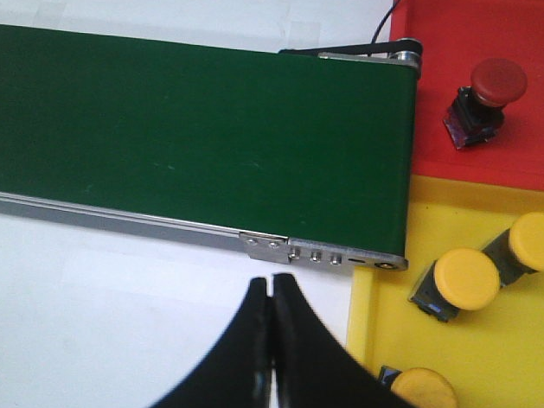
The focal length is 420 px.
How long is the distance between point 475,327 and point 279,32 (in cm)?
32.1

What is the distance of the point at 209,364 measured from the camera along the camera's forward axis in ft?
0.243

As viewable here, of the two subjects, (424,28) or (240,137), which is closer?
(240,137)

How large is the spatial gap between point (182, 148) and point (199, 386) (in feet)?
0.865

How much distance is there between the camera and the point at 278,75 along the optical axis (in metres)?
0.331

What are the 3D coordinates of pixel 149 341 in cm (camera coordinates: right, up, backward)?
(-9.7, -10.8, -33.9)

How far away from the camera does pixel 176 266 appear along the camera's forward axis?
35.9 cm

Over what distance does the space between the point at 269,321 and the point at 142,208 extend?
0.760 feet

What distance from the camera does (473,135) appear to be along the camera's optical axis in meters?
0.349

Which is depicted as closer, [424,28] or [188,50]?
[188,50]

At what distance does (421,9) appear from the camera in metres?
0.426

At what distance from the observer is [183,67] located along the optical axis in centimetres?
33.9

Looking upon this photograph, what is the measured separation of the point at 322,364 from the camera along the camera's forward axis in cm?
7.3

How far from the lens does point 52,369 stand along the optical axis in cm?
33.7

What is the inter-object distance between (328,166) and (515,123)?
0.640 feet

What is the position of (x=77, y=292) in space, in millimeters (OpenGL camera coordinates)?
(-161, -73, -356)

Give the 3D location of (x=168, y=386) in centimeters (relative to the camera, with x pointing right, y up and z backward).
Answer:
(-7.8, -13.8, -32.7)

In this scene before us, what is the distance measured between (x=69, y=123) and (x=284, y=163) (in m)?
0.170

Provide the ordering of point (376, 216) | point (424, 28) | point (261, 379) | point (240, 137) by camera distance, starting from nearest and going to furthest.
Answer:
point (261, 379), point (376, 216), point (240, 137), point (424, 28)

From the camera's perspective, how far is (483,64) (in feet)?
1.032

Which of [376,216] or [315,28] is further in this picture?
[315,28]

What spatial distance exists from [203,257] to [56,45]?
21.5 centimetres

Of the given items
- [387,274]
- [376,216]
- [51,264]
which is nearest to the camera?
[376,216]
